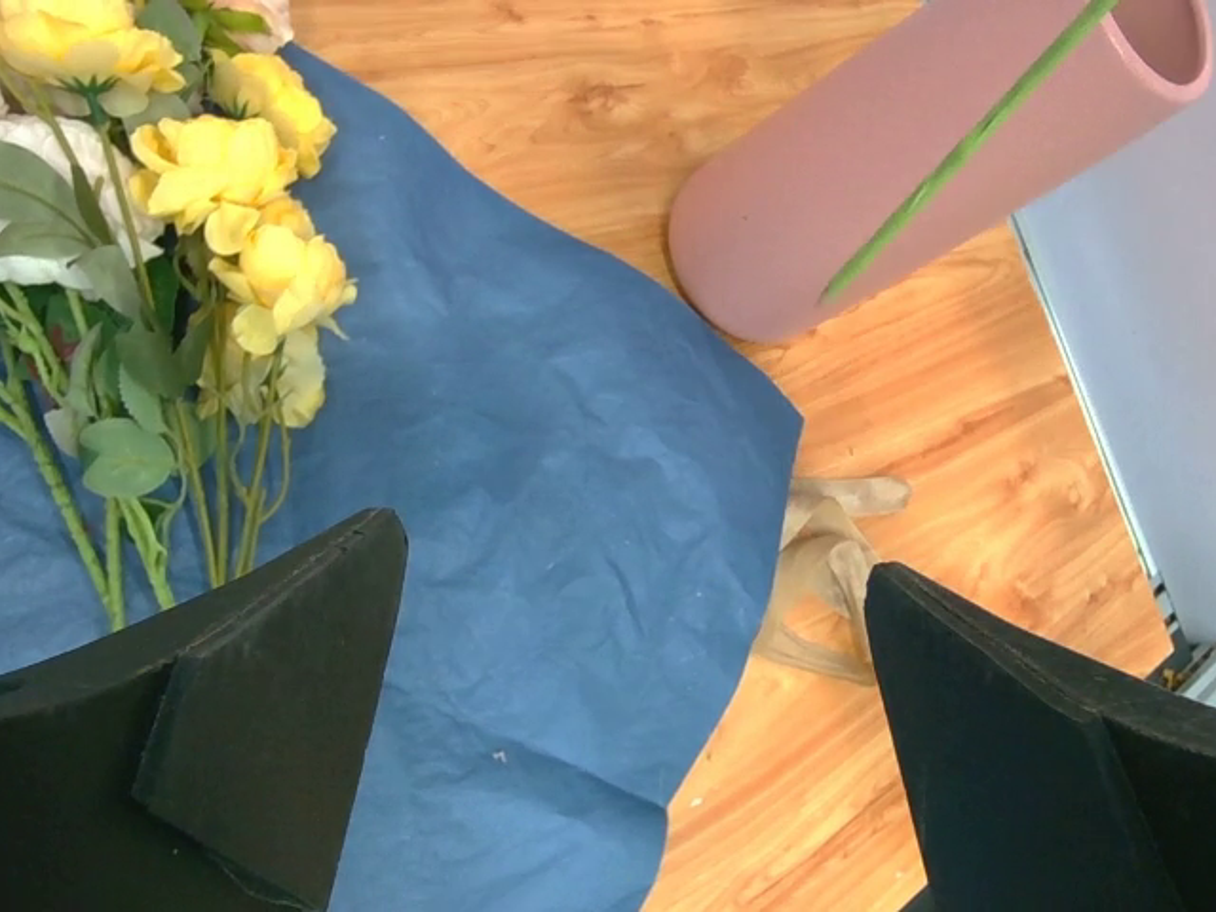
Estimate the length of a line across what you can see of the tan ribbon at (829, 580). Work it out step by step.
Actual span: about 12.9 cm
Edges: (812, 669), (850, 479)
Span in pixels = sqrt((850 - 812)^2 + (669 - 479)^2) = 194 px
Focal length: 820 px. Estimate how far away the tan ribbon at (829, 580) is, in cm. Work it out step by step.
Distance from the camera = focal length * actual span / span in pixels = 820 * 12.9 / 194 = 54.5 cm
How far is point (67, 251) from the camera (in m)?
0.308
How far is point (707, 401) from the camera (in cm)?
49.4
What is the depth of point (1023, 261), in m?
0.703
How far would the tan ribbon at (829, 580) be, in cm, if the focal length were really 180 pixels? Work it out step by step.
Distance from the camera = focal length * actual span / span in pixels = 180 * 12.9 / 194 = 12.0 cm
